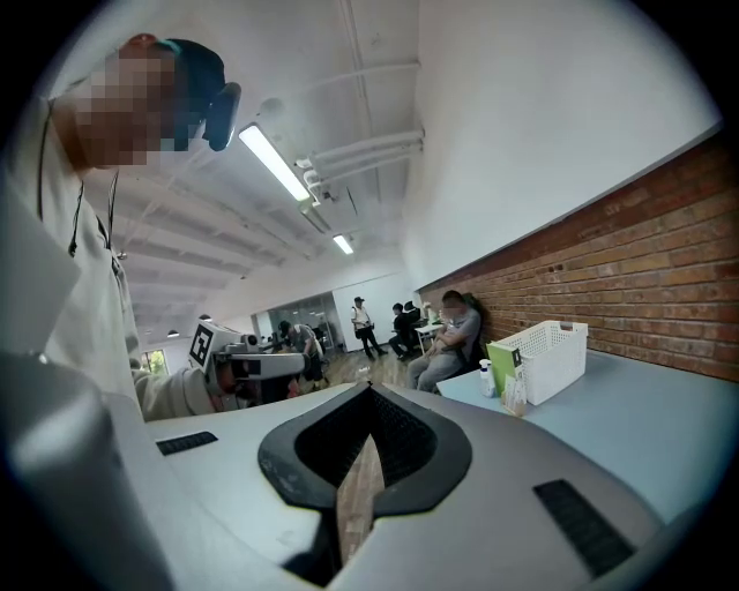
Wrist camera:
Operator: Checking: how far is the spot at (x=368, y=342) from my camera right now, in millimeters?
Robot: 4760 mm.
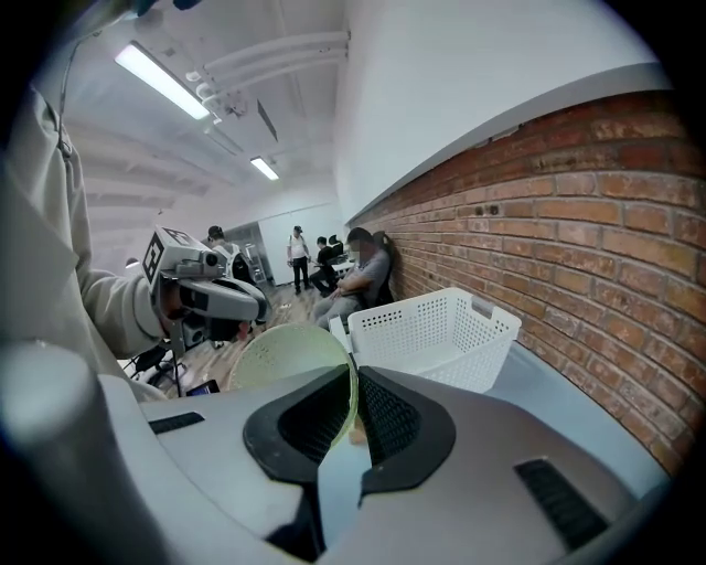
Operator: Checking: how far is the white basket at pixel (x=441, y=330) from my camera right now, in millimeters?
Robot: 512 mm.
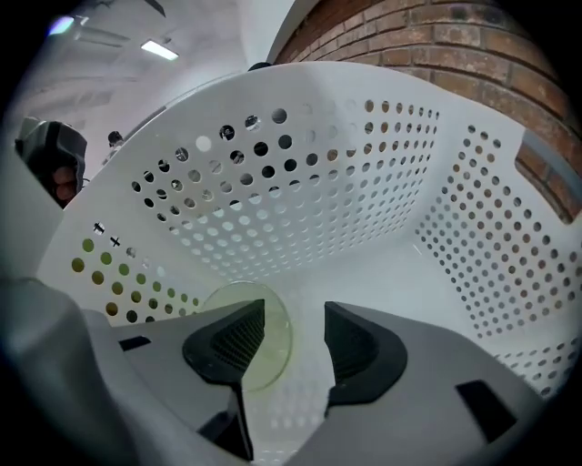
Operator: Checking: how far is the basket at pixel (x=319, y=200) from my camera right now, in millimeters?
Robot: 118 mm.
